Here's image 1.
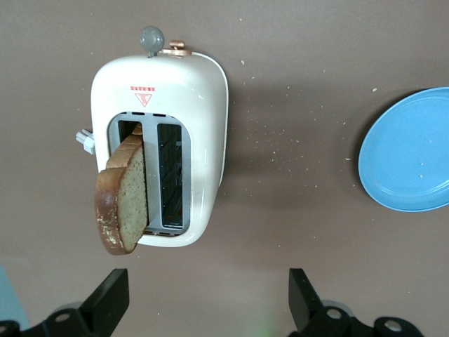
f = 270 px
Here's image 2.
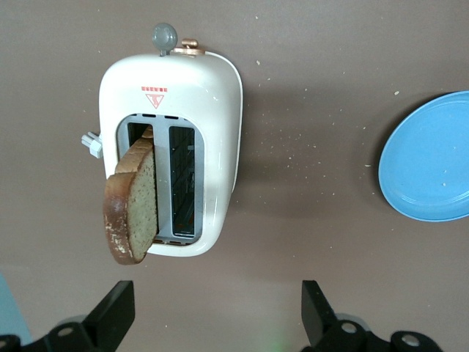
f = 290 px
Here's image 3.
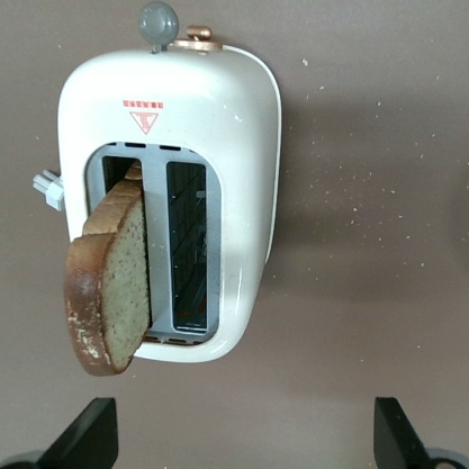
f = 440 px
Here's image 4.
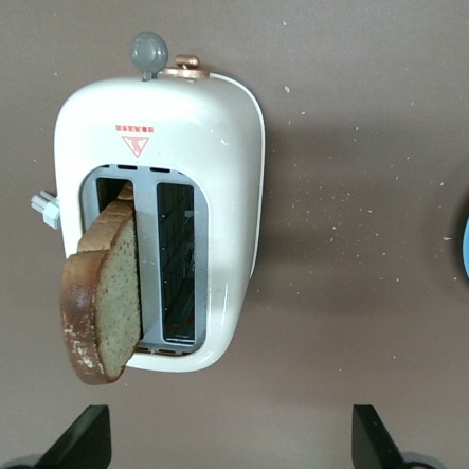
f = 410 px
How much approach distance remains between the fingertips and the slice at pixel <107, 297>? 85 mm
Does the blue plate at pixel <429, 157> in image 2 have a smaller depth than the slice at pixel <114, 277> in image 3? No
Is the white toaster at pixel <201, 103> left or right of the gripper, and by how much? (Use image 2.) Left by 22 mm
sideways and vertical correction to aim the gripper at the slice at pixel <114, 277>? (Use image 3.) Left by 80 mm; up by 35 mm
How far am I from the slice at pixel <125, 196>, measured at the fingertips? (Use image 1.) 125 mm
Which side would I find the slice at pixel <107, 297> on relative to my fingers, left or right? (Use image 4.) Left
